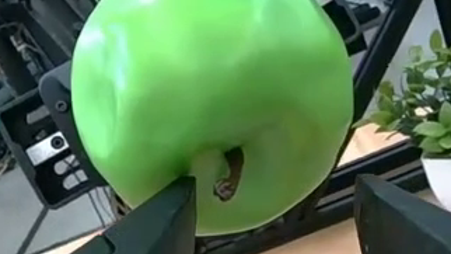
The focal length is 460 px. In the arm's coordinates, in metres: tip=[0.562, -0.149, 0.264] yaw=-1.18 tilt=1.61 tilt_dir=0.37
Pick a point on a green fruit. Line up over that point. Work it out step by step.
Green fruit: pixel (214, 72)
Going straight down, the gripper lands at: (273, 191)
Gap right in the image ≈ -0.001 m
Gap up in the image ≈ -0.005 m (measured parallel to the ground, though from here the point appears above the landing spot)
Image right, in the arm's axes = (cos(yaw), sin(yaw)) = (cos(-1.18), sin(-1.18)) = (0.381, -0.925)
Image up, in the arm's axes = (-sin(yaw), cos(yaw)) = (0.925, 0.381)
Move = gap right · image right + gap up · image up = -0.001 · (0.381, -0.925) + (-0.005) · (0.925, 0.381) = (-0.005, -0.001) m
Goal = tip + move = (0.562, -0.149) + (-0.005, -0.001) = (0.557, -0.150) m
Distance to move = √((-0.005)² + (-0.001)²) = 0.005 m
Lined up already (within 0.02 m)? 0.005 < 0.02, so yes
